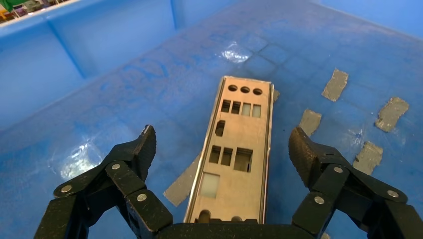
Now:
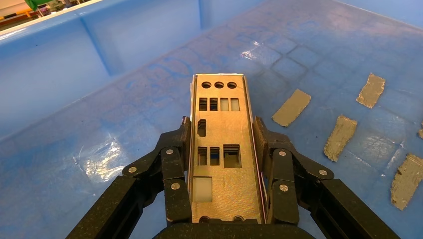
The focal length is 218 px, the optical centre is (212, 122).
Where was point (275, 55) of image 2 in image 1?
[247, 53]
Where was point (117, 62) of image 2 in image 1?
[91, 65]
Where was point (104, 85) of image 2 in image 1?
[78, 88]
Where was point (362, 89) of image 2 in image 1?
[327, 84]
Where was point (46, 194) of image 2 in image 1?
[18, 199]
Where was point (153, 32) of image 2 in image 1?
[126, 34]
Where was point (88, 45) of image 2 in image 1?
[58, 48]
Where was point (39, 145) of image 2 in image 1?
[10, 150]
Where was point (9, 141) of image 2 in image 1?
out of view
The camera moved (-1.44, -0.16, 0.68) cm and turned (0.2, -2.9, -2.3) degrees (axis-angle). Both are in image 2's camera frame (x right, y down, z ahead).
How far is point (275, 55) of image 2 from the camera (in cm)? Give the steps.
Match in image 1: (247, 53)
Lens distortion: small
With the camera's turn undone = (247, 53) rotated by (-0.2, 2.9, 2.3) degrees = (261, 55)
Parallax in x = 261 - 275 = -14 px
Pixels from centre = 261 - 212 = 49 px
Depth = (focal length · move right - pixels from centre · move ahead) / parallax = (218 · (-1.44) - 49 · 0.68) / (-14) = (-313.92 - 33.32) / (-14) = -347.24 / (-14) = 24.8 cm
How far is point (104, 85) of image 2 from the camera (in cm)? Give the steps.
Match in image 1: (78, 88)
Lens distortion: small
With the camera's turn undone = (78, 88) rotated by (-0.2, 2.9, 2.3) degrees = (94, 85)
Parallax in x = 94 - 104 = -10 px
Pixels from centre = 94 - 212 = -118 px
Depth = (focal length · move right - pixels from centre · move ahead) / parallax = (218 · (-1.44) - (-118) · 0.68) / (-10) = (-313.92 - (-80.24)) / (-10) = -233.68 / (-10) = 23.4 cm
